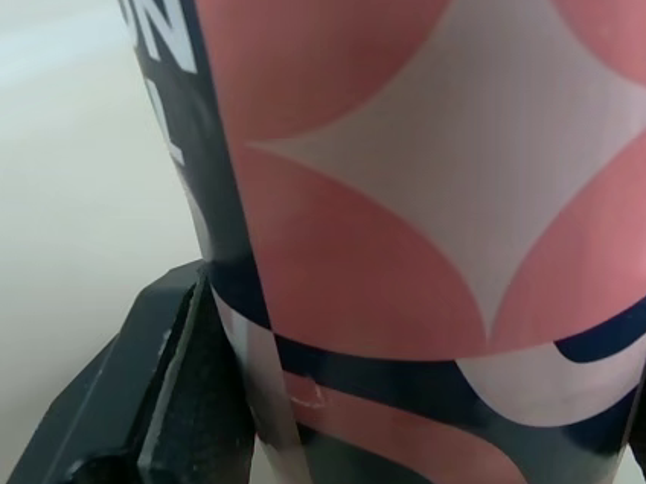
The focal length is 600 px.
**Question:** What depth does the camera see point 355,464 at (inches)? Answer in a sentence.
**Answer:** From the look of it, point 355,464 is 3 inches from the camera.

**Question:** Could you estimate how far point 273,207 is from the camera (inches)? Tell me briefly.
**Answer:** The distance from the camera to point 273,207 is 2 inches.

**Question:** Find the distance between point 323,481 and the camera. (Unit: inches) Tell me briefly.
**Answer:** The depth of point 323,481 is 3 inches.

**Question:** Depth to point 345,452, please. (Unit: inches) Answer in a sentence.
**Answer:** Relative to the camera, point 345,452 sits at a depth of 3 inches.

